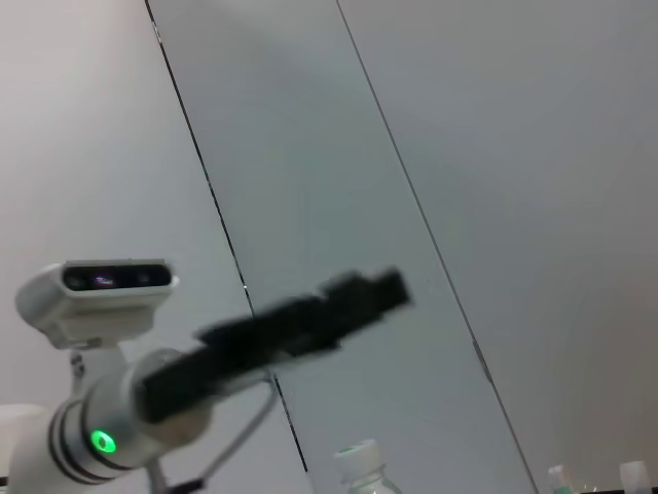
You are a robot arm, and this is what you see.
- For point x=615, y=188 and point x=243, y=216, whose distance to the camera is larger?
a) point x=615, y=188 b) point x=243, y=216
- b
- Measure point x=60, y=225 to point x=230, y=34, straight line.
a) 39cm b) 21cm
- a
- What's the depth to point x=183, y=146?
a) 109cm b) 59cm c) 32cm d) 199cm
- a
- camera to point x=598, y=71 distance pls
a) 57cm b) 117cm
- a
